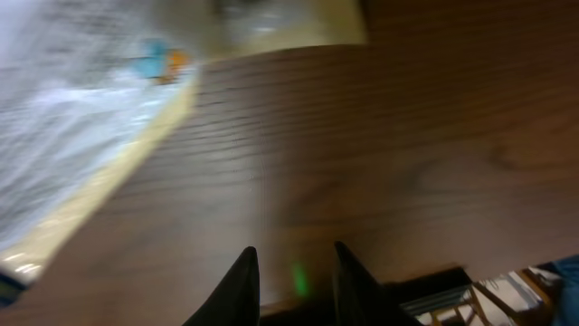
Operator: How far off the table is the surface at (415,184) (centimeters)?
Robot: 0.0 cm
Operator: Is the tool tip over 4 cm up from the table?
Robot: Yes
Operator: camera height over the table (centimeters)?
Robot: 13.7 cm
